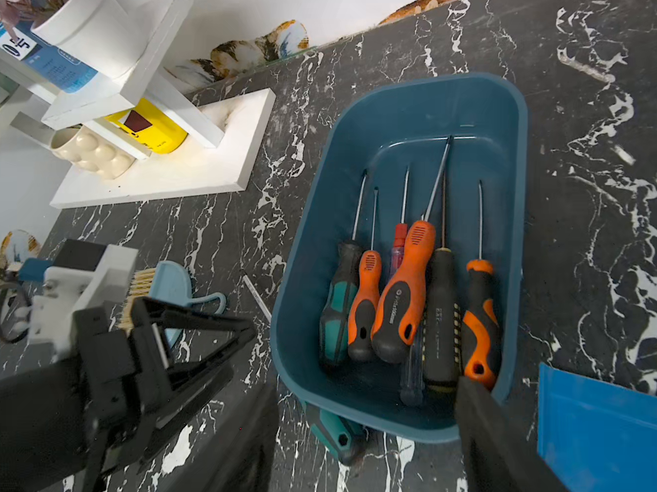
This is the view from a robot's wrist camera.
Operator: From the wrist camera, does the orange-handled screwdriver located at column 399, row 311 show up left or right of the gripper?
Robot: right
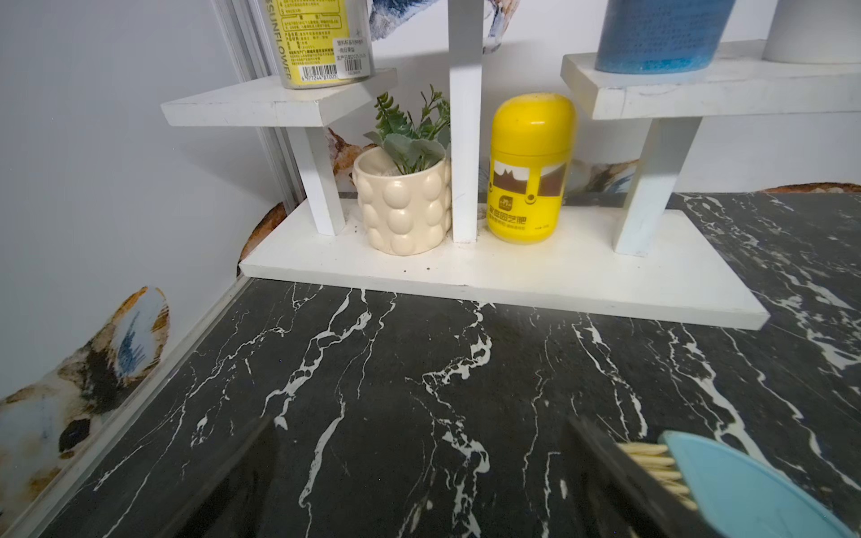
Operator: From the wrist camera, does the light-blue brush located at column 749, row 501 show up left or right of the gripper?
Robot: right
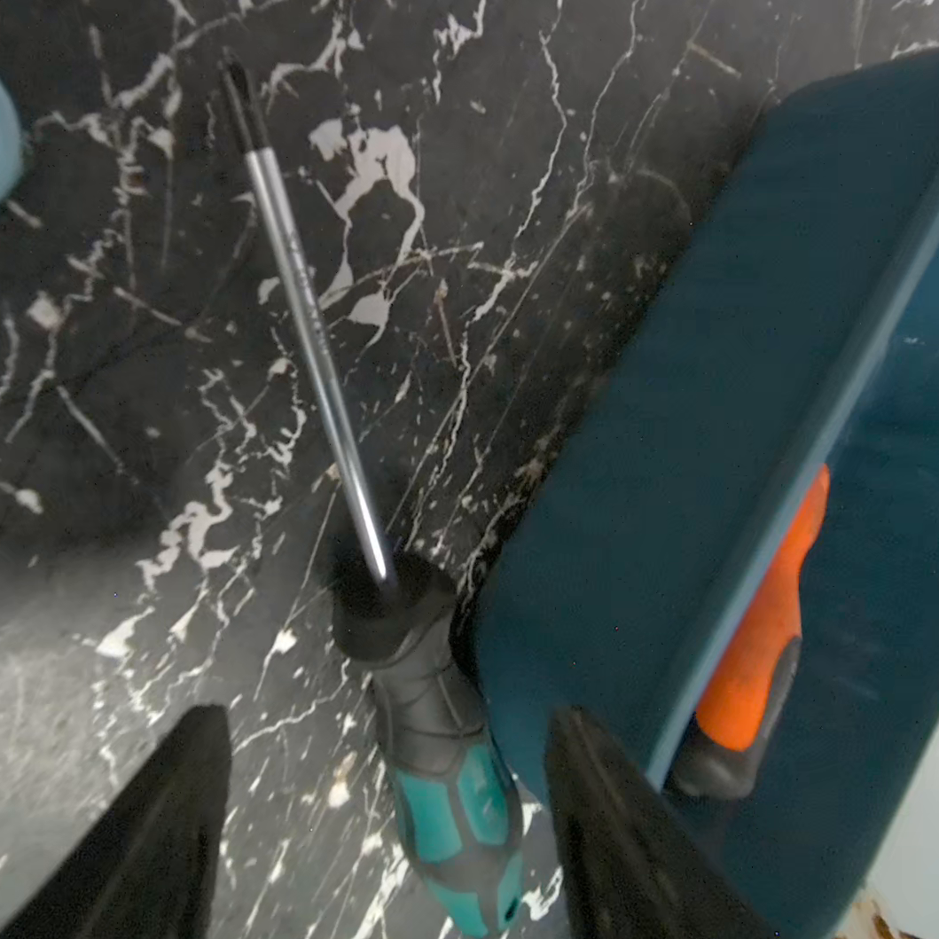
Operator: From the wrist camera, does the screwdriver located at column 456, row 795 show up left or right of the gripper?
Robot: right
